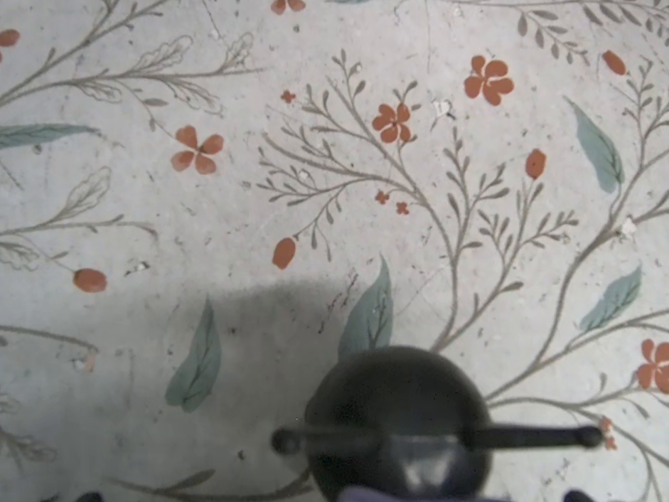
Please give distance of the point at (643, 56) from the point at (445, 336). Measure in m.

Best guess: 0.119 m.

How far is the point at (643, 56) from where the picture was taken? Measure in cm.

16.6 cm, roughly.

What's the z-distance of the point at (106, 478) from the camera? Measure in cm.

It's roughly 11.3 cm from the lens.

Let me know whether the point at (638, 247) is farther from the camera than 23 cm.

no

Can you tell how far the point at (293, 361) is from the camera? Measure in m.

Maybe 0.126 m.

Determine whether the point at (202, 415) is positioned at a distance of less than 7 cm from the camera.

no

